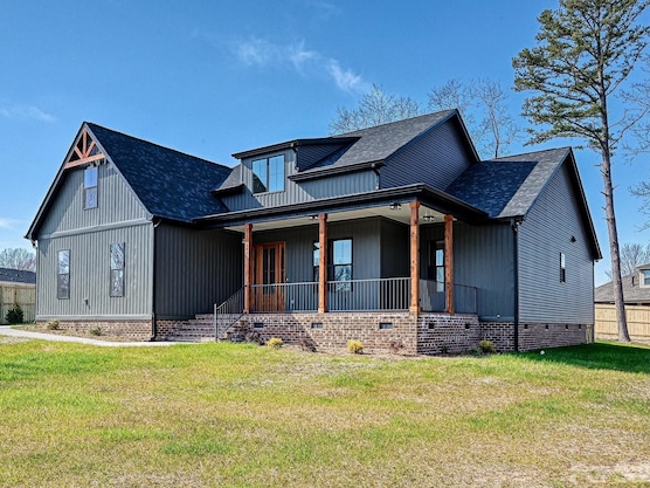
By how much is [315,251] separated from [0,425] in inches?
513

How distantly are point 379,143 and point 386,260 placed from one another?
374 centimetres

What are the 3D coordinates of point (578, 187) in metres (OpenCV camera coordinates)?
(9.04, -2.00, 22.16)

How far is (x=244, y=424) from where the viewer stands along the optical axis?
7446 mm

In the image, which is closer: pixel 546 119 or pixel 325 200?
pixel 325 200

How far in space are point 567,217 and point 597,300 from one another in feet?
71.5

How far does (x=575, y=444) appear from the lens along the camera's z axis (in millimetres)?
7074

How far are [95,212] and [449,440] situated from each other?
16.9 metres

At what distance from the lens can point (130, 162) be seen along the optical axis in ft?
67.2

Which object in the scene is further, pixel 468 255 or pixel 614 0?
pixel 614 0

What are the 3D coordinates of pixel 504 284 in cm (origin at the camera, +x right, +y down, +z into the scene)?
(506, 115, 1743)

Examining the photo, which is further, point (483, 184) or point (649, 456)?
point (483, 184)

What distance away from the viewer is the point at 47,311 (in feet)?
72.8

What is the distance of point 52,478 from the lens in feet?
17.2

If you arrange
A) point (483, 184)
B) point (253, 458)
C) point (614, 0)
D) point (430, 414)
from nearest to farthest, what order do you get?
point (253, 458)
point (430, 414)
point (483, 184)
point (614, 0)

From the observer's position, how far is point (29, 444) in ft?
20.7

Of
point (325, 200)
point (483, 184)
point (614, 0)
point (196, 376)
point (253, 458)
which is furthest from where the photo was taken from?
point (614, 0)

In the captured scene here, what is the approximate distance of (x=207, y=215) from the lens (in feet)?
66.1

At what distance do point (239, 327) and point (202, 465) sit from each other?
1227cm

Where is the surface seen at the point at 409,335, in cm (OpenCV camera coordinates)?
(201, 216, 1462)

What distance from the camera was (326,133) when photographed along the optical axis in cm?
3594

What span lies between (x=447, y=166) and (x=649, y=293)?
977 inches

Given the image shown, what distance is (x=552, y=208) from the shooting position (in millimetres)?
20205
